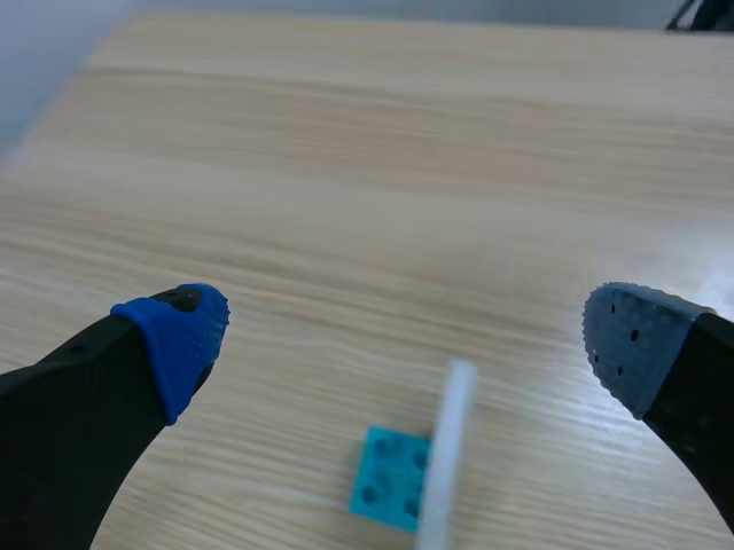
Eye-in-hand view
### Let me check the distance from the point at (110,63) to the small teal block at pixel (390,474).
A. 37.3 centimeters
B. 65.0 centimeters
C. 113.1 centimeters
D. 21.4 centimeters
A

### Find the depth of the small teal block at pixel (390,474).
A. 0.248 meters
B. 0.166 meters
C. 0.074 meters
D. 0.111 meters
B

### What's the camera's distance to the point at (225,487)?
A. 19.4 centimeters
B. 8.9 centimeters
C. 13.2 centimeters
A

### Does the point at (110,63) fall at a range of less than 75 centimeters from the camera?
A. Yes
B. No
A

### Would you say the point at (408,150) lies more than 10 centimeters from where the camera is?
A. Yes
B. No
A

